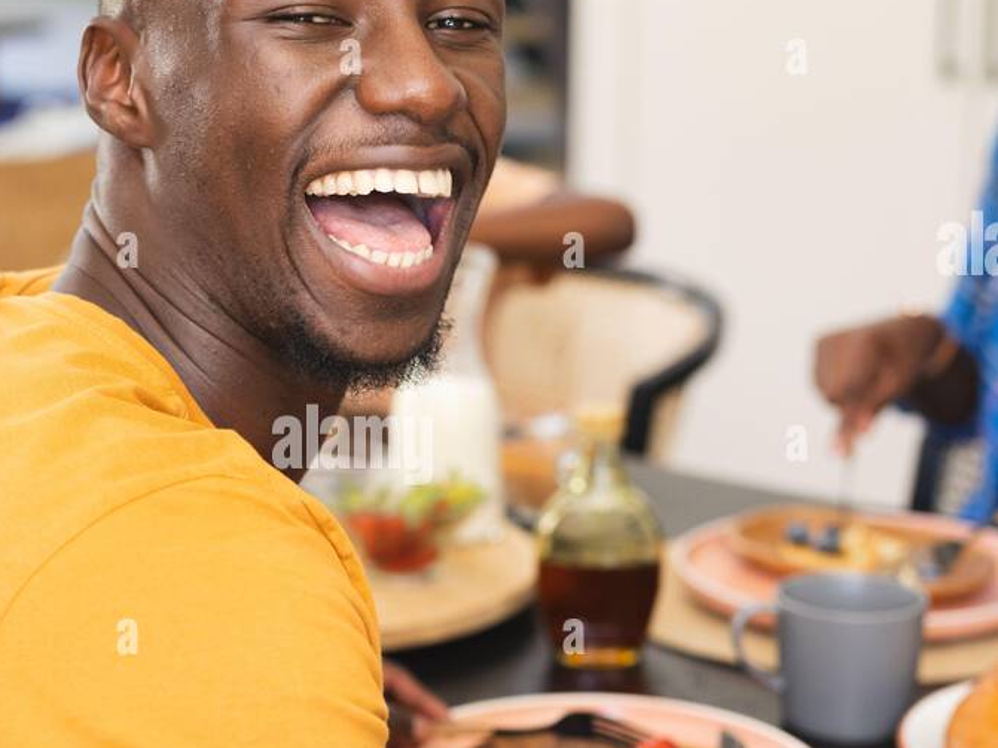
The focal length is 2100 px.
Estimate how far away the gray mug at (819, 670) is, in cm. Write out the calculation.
Edges: (732, 631), (923, 631)
Actual span ~ 12.4 cm
Apparent span = 923 - 732 = 191 px
Depth = focal length * actual span / apparent span = 2100 * 12.4 / 191 = 136.3 cm
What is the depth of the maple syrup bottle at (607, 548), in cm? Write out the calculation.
Edges: (592, 412), (592, 683)
Actual span ~ 19.3 cm
Apparent span = 683 - 412 = 271 px
Depth = focal length * actual span / apparent span = 2100 * 19.3 / 271 = 149.6 cm
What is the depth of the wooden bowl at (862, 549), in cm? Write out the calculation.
Edges: (731, 530), (989, 576)
Actual span ~ 20.5 cm
Apparent span = sqrt((989 - 731)**2 + (576 - 530)**2) = 262 px
Depth = focal length * actual span / apparent span = 2100 * 20.5 / 262 = 164.3 cm
